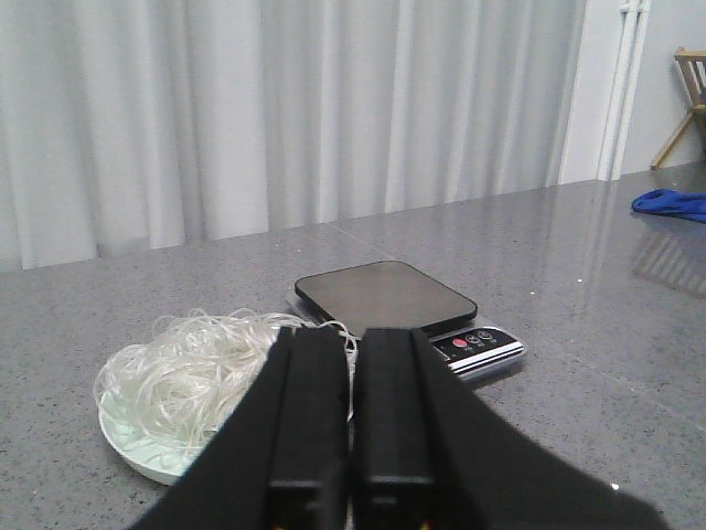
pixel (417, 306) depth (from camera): 50.2 cm
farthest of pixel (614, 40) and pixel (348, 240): pixel (614, 40)
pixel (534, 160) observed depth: 110.5 cm
